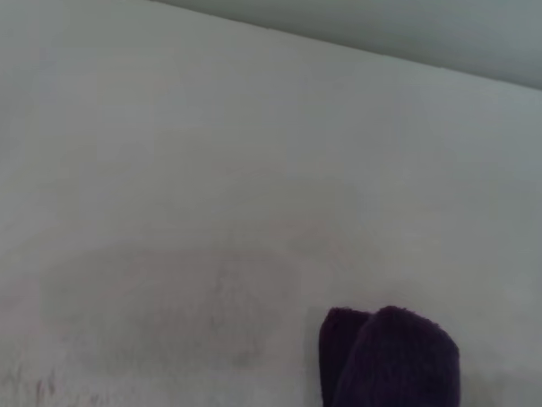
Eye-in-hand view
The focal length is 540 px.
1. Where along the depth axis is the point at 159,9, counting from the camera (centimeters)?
44.2 cm
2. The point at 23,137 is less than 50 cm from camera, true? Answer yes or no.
Yes
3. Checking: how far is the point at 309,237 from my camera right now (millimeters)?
323 mm
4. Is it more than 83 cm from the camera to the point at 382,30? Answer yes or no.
No
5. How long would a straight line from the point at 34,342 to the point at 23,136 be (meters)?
0.145 m
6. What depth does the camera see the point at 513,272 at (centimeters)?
33.4 cm
